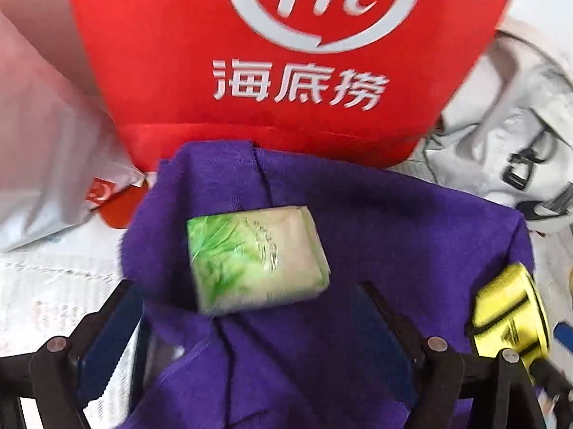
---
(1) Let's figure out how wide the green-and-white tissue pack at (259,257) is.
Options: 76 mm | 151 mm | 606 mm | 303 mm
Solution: 76 mm
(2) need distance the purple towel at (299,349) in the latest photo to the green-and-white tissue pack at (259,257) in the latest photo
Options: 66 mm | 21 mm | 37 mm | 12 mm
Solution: 66 mm
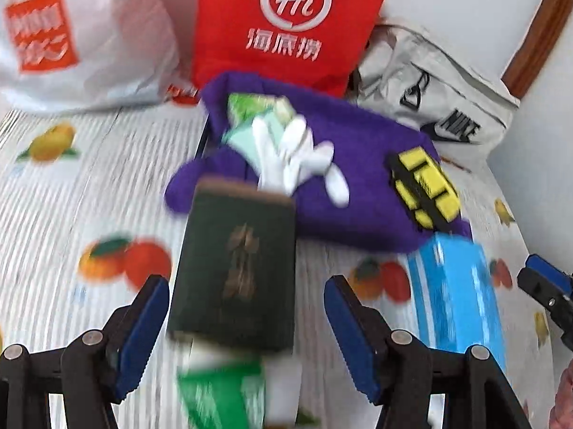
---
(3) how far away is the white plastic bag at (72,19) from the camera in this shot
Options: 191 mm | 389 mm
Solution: 191 mm
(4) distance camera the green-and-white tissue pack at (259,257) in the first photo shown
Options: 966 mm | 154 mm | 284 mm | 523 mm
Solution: 154 mm
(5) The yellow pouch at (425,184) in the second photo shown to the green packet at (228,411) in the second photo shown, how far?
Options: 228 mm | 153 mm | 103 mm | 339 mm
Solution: 339 mm
